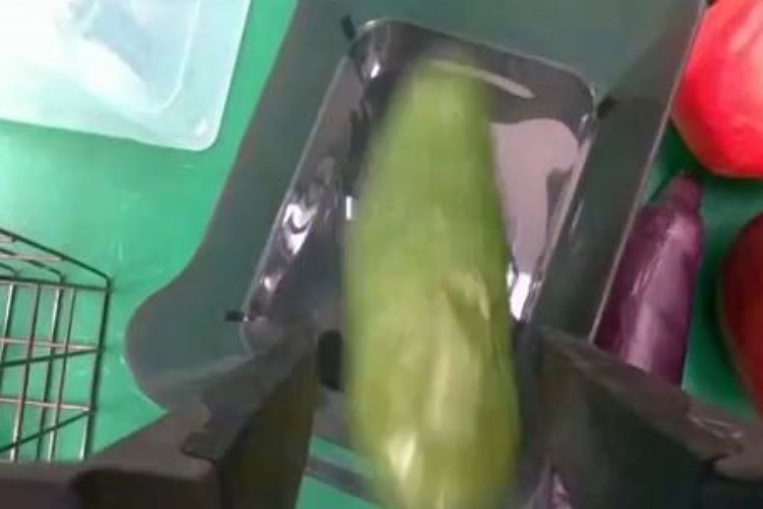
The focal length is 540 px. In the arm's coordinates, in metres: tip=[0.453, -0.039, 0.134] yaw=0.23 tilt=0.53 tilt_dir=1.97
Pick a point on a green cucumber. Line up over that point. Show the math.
Green cucumber: at (432, 334)
Going straight down, the gripper lands at: (428, 350)
Offset right in the image ≈ 0.001 m
Offset up in the image ≈ 0.005 m
Image right, in the arm's axes = (cos(yaw), sin(yaw)) = (cos(0.23), sin(0.23)) = (0.974, 0.228)
Image up, in the arm's axes = (-sin(yaw), cos(yaw)) = (-0.228, 0.974)
Move = offset right × image right + offset up × image up = 0.001 × (0.974, 0.228) + 0.005 × (-0.228, 0.974) = (0.000, 0.005) m
Target = tip + move = (0.453, -0.039) + (0.000, 0.005) = (0.453, -0.034) m
Distance to move = √(0.000² + 0.005²) = 0.005 m
Lined up before moving (within 0.02 m)? 0.005 < 0.02, so yes
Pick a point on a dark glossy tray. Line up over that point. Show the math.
Dark glossy tray: at (591, 49)
Going straight down, the gripper lands at: (428, 350)
Offset right in the image ≈ 0.069 m
Offset up in the image ≈ 0.122 m
Image right, in the arm's axes = (cos(yaw), sin(yaw)) = (cos(0.23), sin(0.23)) = (0.974, 0.228)
Image up, in the arm's axes = (-sin(yaw), cos(yaw)) = (-0.228, 0.974)
Move = offset right × image right + offset up × image up = 0.069 × (0.974, 0.228) + 0.122 × (-0.228, 0.974) = (0.039, 0.135) m
Target = tip + move = (0.453, -0.039) + (0.039, 0.135) = (0.492, 0.096) m
Distance to move = √(0.039² + 0.135²) = 0.141 m
Lined up before moving (within 0.02 m)? 0.141 ≥ 0.02, so no
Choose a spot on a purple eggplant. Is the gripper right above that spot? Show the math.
Purple eggplant: at (646, 283)
Going straight down, the gripper lands at: (428, 350)
Offset right in the image ≈ 0.083 m
Offset up in the image ≈ 0.025 m
Image right, in the arm's axes = (cos(yaw), sin(yaw)) = (cos(0.23), sin(0.23)) = (0.974, 0.228)
Image up, in the arm's axes = (-sin(yaw), cos(yaw)) = (-0.228, 0.974)
Move = offset right × image right + offset up × image up = 0.083 × (0.974, 0.228) + 0.025 × (-0.228, 0.974) = (0.075, 0.043) m
Target = tip + move = (0.453, -0.039) + (0.075, 0.043) = (0.528, 0.004) m
Distance to move = √(0.075² + 0.043²) = 0.086 m
Lined up (within 0.02 m)? 0.086 ≥ 0.02, so no
